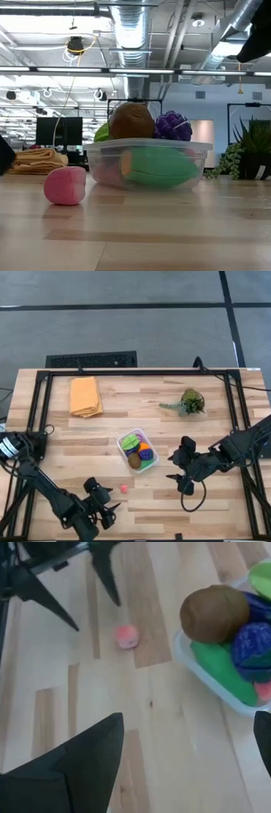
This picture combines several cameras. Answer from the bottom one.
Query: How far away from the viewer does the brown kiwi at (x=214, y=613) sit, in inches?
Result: Looks like 8.3in.
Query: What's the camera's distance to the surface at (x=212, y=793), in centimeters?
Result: 22.6cm.
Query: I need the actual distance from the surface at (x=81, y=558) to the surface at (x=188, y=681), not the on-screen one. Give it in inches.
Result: roughly 11.3in
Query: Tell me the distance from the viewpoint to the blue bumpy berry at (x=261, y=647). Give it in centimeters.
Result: Depth: 17.9cm.
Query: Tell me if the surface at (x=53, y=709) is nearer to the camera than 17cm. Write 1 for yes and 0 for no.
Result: 0
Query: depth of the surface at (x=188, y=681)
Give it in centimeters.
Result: 28.1cm or so.
